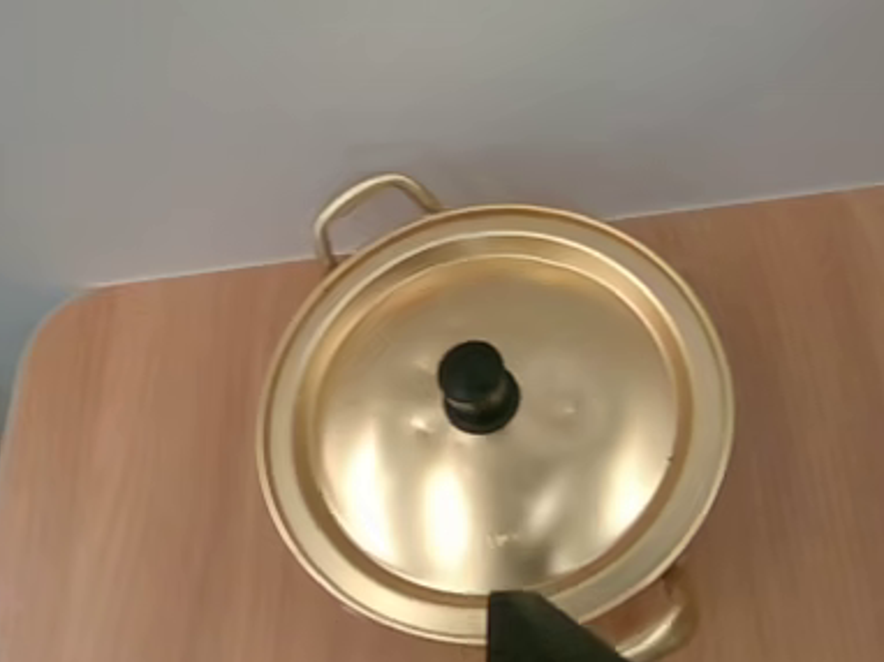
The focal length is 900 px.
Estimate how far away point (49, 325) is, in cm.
51.6
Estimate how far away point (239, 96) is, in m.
0.358
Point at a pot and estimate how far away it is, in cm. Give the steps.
Pixel: (494, 429)
Opposite edges: (269, 374), (723, 475)
Size in the image = sqrt((723 - 269)^2 + (475 - 374)^2) = 465 px
True size ≈ 17.0 cm
Depth = focal length * true size / size in the image = 900 * 17.0 / 465 = 32.9 cm
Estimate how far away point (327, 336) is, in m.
0.358
